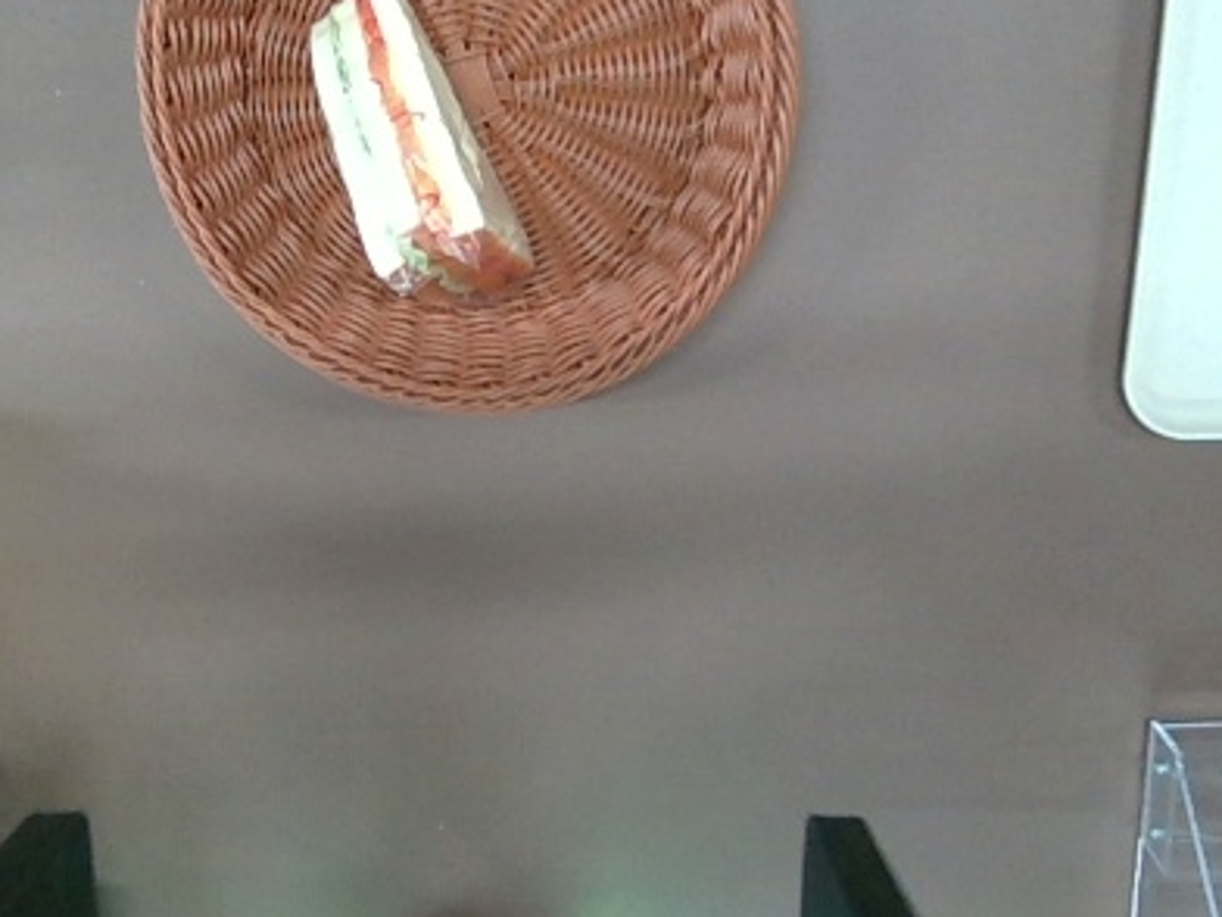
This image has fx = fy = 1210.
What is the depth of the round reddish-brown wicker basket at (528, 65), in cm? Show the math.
Physical size ≈ 29.5 cm
Edges: (138, 65), (799, 65)
Apparent size = 799 − 138 = 661 px
Distance = focal length × physical size / apparent size = 1210 × 29.5 / 661 = 54.0 cm
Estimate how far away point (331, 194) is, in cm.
60.0
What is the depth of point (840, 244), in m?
0.590
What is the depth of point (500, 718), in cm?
69.3
